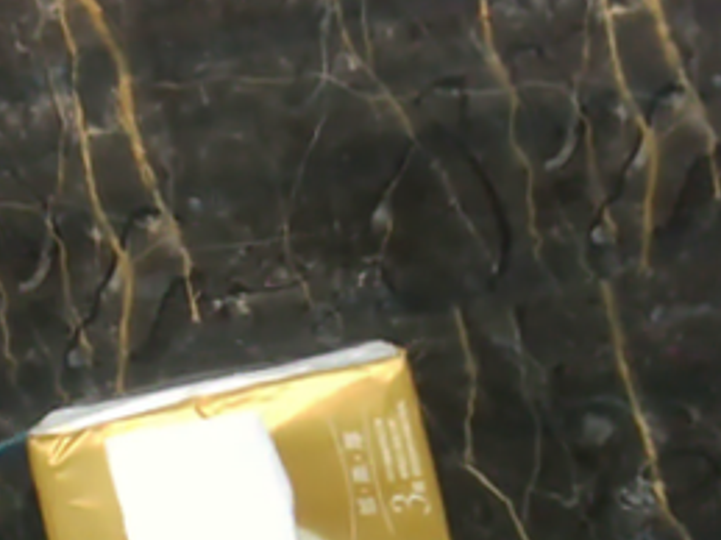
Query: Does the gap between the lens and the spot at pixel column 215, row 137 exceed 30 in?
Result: No.
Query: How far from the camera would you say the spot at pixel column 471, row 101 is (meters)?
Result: Around 0.352 m.
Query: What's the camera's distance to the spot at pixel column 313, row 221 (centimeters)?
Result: Around 34.4 cm.
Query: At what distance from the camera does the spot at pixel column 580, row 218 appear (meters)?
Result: Around 0.354 m.
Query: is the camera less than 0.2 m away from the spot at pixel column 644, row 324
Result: No.
